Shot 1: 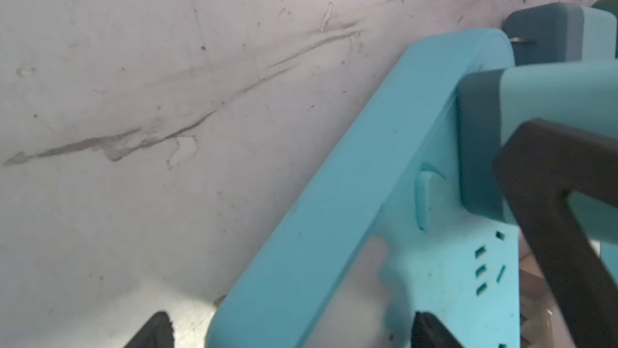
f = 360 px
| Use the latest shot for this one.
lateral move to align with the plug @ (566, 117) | 6.4 cm to the right |
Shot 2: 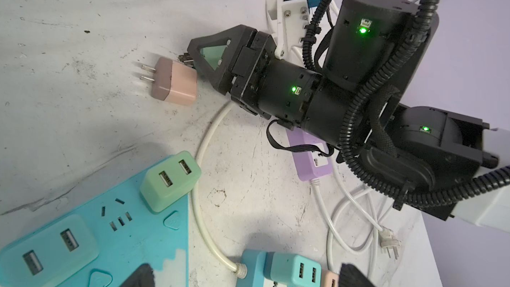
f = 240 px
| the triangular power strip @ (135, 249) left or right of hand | left |
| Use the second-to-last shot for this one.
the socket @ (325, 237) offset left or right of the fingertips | 0.8 cm to the right |
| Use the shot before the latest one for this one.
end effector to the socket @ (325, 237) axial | 1.1 cm |
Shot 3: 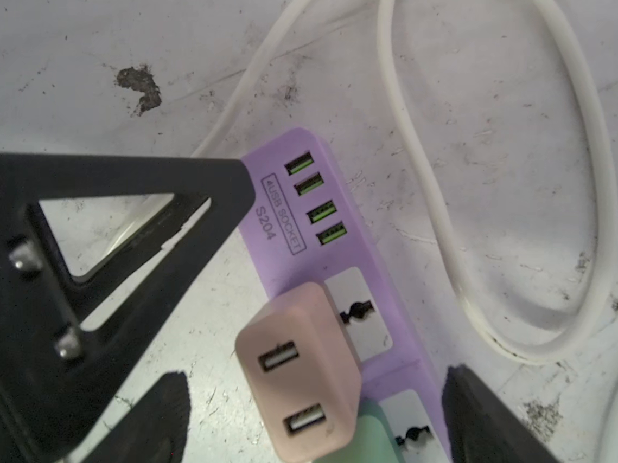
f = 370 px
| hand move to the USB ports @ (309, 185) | 0.1 cm to the right / 1.4 cm up / 7.9 cm forward |
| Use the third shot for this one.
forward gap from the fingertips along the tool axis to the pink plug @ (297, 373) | 1.3 cm |
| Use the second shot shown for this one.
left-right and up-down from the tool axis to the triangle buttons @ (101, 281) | 10.8 cm to the left / 7.7 cm down |
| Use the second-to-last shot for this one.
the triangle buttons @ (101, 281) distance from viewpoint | 17.7 cm |
